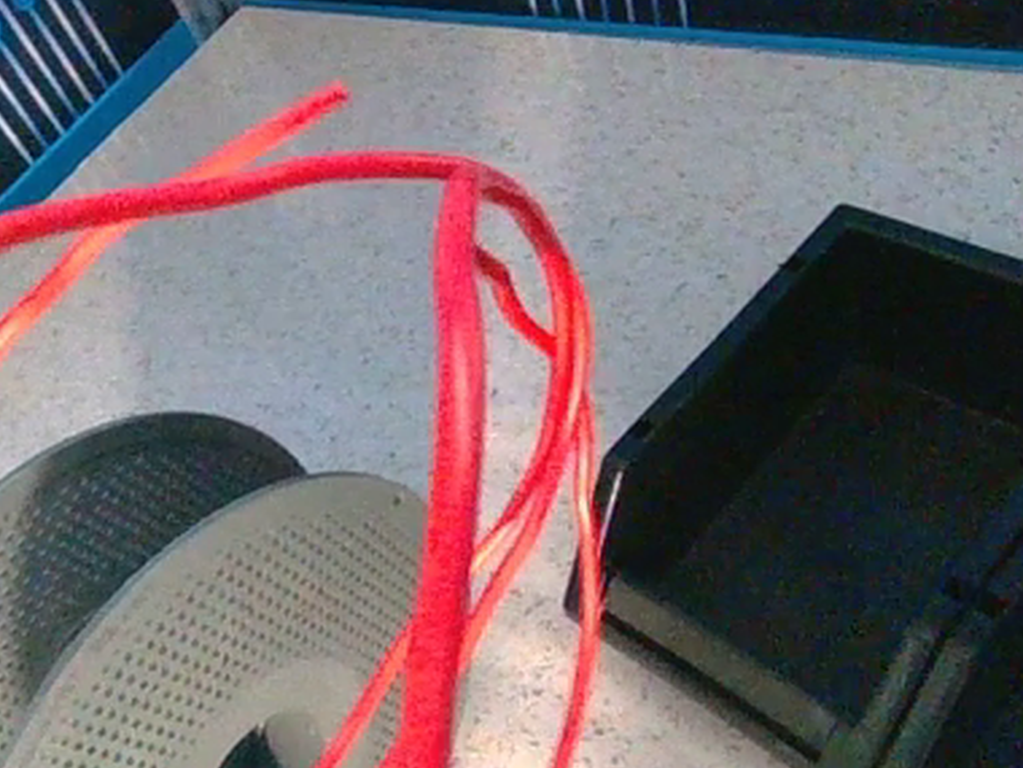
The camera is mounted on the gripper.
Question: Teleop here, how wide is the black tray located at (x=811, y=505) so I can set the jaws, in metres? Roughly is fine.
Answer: around 0.12 m

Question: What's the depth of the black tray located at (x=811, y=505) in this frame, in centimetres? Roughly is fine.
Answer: around 41 cm

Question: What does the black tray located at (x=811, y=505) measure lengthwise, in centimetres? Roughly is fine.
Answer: around 18 cm

